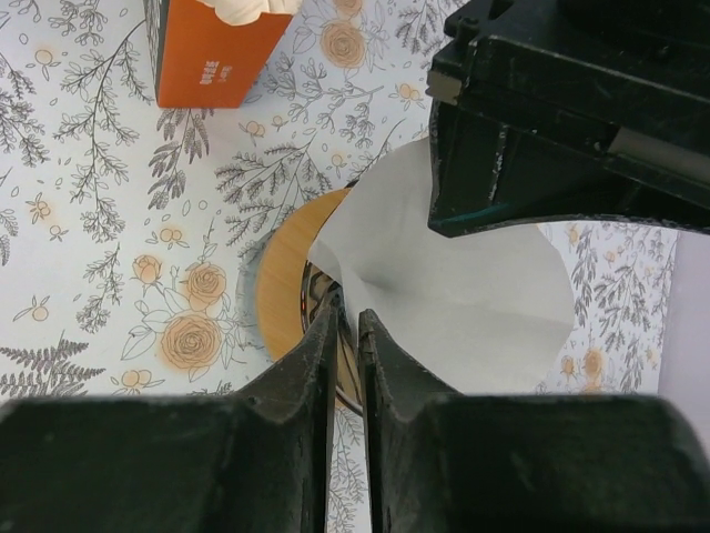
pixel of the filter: (444,289)
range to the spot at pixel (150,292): 29 cm.
